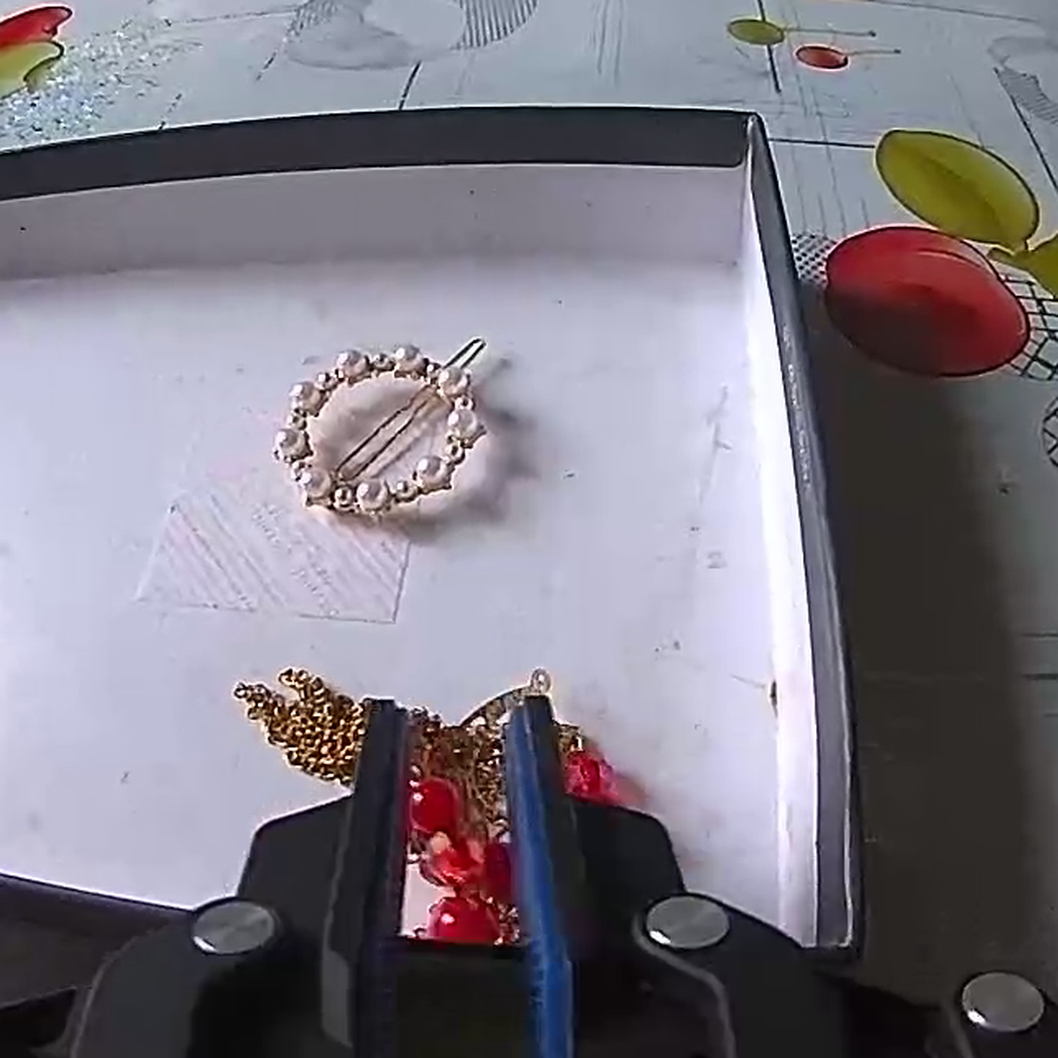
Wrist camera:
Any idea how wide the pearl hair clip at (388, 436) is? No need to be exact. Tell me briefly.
4 cm or so.

